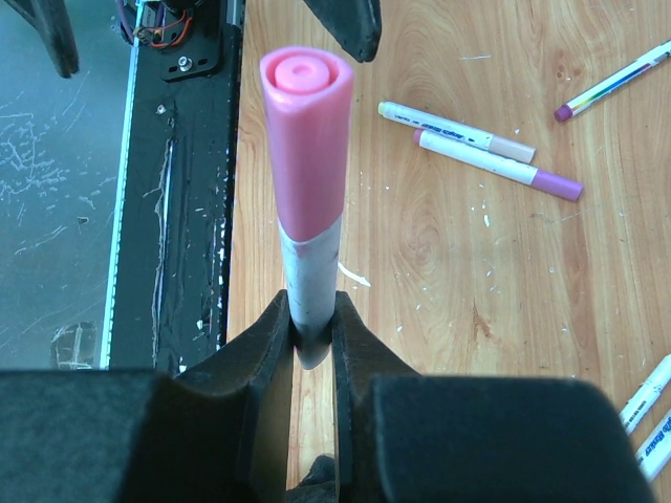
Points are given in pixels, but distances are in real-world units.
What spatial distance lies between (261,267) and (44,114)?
348 mm

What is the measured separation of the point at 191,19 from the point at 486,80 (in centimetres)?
30.0

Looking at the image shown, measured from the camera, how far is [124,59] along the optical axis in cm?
44.4

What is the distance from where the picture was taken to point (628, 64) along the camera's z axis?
281 mm

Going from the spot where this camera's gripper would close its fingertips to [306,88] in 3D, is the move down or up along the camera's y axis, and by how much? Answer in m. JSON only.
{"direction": "up", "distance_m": 0.039}

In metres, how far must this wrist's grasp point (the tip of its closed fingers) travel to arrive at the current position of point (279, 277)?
0.193

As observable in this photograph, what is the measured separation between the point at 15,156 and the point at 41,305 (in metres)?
0.189

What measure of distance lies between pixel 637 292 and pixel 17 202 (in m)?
0.591

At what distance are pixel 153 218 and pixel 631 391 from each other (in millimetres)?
399

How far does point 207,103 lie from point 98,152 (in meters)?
0.138

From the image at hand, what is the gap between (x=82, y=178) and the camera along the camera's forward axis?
0.430 meters

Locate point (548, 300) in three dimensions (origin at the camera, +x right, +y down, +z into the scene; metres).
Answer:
(0.145, 0.034, 0.271)

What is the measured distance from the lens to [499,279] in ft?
0.929

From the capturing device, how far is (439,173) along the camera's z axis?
0.311 metres

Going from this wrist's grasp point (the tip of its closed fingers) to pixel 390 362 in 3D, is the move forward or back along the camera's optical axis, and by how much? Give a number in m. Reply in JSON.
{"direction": "back", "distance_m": 0.065}

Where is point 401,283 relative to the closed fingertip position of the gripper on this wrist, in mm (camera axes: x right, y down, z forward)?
(58, 6, 156)

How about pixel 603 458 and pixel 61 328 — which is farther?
pixel 61 328

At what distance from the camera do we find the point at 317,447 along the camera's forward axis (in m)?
0.302

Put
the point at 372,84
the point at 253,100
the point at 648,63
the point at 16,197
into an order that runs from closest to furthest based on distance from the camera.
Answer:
the point at 648,63 → the point at 372,84 → the point at 253,100 → the point at 16,197

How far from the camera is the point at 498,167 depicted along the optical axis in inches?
11.37

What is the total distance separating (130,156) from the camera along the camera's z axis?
1.354ft

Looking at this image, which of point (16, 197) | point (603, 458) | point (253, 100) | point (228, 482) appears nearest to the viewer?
point (603, 458)

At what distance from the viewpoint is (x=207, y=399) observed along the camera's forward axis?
0.137 ft

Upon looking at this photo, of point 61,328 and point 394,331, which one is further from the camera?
point 61,328

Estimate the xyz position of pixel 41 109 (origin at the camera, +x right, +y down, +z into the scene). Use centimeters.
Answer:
(-34.1, -16.3, 47.3)

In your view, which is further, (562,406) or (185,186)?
(185,186)

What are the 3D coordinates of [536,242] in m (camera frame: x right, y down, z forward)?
(0.141, -0.004, 0.280)
